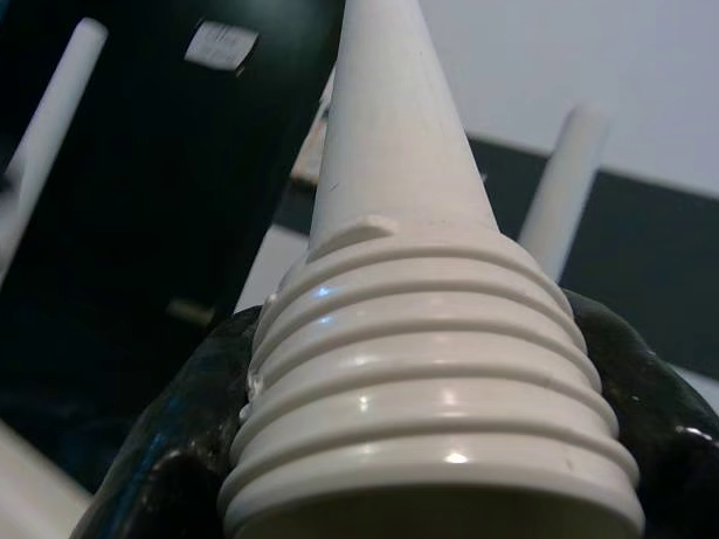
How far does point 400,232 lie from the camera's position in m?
0.060

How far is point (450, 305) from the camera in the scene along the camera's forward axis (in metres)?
0.055

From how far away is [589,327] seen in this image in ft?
0.227

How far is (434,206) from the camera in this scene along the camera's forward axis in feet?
0.215

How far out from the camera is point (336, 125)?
0.083 m

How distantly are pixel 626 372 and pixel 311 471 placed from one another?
0.043 metres

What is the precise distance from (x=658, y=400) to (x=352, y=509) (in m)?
0.041

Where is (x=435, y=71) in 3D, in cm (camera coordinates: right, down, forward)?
(1.5, -3.9, 9.3)

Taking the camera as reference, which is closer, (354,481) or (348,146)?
(354,481)

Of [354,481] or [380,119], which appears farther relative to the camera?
[380,119]

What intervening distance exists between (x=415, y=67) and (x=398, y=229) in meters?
0.045

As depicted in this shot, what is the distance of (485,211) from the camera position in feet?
0.230

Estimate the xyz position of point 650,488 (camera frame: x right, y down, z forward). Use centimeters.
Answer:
(3.7, 2.8, 6.0)

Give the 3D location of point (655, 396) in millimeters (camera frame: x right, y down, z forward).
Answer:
(38, 16, 61)

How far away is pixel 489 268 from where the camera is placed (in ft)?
0.193

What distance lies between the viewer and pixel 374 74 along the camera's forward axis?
0.087m

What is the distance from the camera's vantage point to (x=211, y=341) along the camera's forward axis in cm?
7.2

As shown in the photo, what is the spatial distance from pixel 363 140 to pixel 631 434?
0.056 metres

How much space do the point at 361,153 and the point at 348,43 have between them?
3.9 cm

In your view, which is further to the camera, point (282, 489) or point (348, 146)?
point (348, 146)

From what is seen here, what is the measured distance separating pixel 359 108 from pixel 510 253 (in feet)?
0.125
